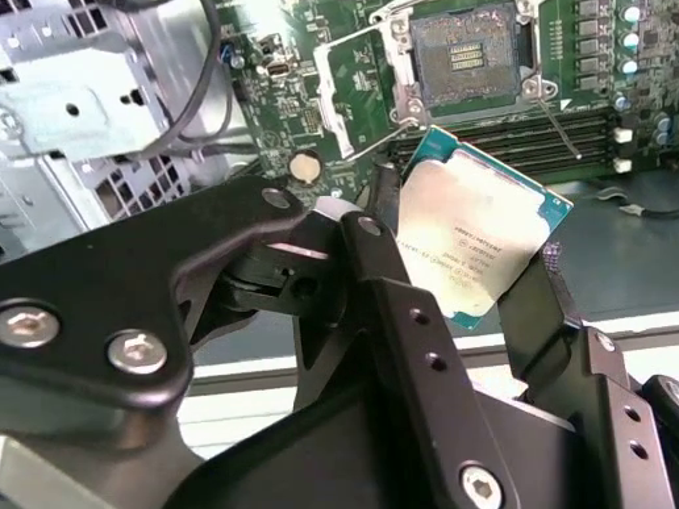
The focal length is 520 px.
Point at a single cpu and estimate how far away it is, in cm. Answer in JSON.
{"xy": [488, 211], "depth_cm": 14.1}
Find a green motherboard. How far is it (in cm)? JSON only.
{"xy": [657, 33], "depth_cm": 29.3}
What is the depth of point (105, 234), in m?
0.075
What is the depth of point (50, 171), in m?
0.263
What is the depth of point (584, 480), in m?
0.083
